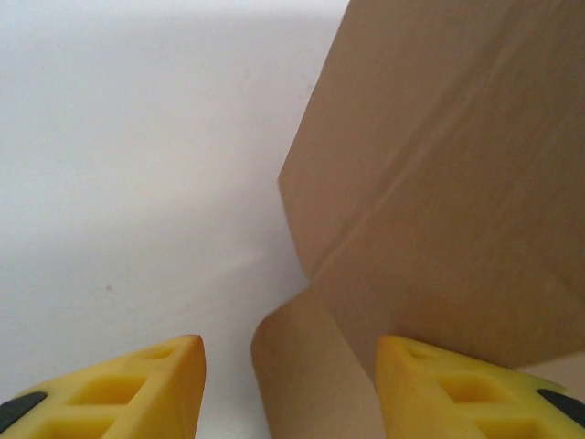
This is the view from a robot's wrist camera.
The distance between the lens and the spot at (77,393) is 64 millimeters.
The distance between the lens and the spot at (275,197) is 180 millimeters.
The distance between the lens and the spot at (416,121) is 75 millimeters.
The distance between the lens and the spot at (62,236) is 144 millimeters.
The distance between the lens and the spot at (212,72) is 200 millimeters.
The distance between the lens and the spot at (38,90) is 166 millimeters.
